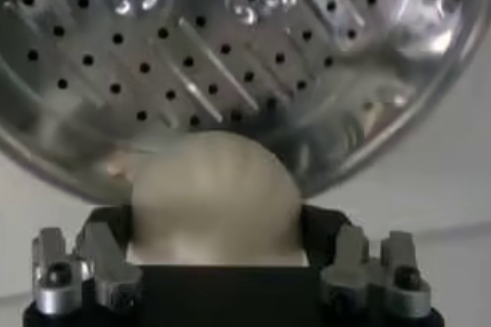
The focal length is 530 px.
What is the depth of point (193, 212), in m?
0.23
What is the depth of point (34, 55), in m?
0.33
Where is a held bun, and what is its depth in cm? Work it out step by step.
Location: (209, 196)
Opposite edges: (132, 198), (300, 198)
Size in the image = 300 - 132 = 168 px
Physical size: about 7.4 cm
Distance from the camera = focal length * physical size / size in the image = 530 * 7.4 / 168 = 23.3 cm
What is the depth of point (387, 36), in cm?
33.6
